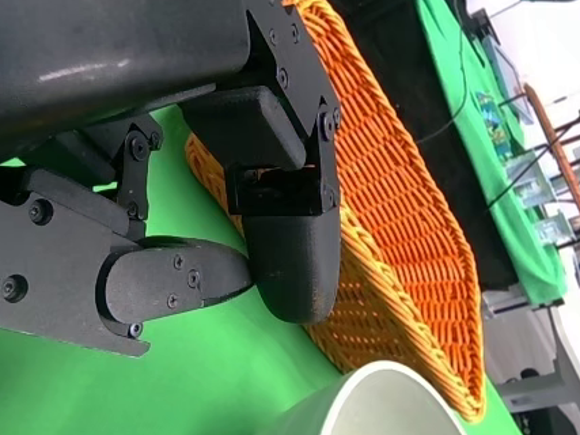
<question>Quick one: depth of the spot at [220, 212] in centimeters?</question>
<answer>Roughly 35.3 cm</answer>
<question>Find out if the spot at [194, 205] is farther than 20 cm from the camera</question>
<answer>Yes</answer>
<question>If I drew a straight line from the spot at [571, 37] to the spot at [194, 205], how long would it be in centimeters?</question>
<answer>Roughly 191.4 cm</answer>
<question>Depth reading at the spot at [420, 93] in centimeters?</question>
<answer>Roughly 90.8 cm</answer>
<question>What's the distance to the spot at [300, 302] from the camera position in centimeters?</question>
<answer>Roughly 14.8 cm</answer>
